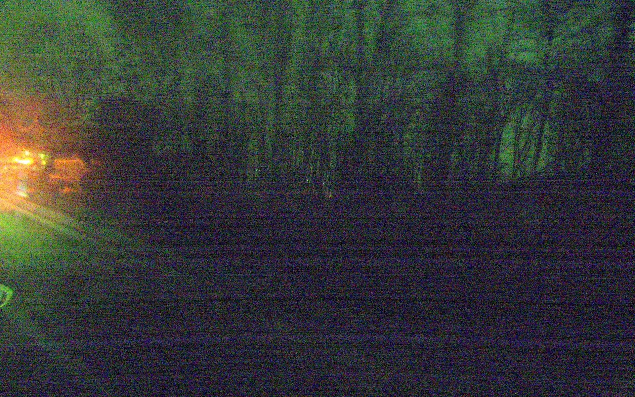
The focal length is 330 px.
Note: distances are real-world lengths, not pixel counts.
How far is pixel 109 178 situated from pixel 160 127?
3.58 m

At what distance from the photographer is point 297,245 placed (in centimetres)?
697

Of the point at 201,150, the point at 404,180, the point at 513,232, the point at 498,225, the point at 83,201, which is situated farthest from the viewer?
the point at 201,150

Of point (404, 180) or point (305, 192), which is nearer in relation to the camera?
point (404, 180)

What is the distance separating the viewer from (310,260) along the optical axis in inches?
283

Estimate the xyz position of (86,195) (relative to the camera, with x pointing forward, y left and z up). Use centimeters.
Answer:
(1209, 860, 41)

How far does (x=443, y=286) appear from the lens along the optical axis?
9.21 m

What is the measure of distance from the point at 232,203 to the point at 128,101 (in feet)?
40.6

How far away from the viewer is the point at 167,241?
31.6 ft

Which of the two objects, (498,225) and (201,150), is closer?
(498,225)

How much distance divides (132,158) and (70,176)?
2493mm

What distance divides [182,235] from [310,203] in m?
4.45

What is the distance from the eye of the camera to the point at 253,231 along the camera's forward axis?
8338 mm

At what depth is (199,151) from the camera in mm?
14487

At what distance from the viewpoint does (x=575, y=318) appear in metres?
7.23

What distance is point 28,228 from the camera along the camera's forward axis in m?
6.79

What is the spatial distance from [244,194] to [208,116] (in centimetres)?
731

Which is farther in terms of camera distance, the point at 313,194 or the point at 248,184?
the point at 313,194

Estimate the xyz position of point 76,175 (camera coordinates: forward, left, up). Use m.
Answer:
(13.71, 10.17, 1.27)

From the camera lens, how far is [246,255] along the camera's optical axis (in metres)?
7.79

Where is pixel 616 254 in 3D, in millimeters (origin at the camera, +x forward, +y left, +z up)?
(4723, -4312, -656)

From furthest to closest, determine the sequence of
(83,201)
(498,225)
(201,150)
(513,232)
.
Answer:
(201,150)
(83,201)
(498,225)
(513,232)

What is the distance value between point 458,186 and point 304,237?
3.24 metres
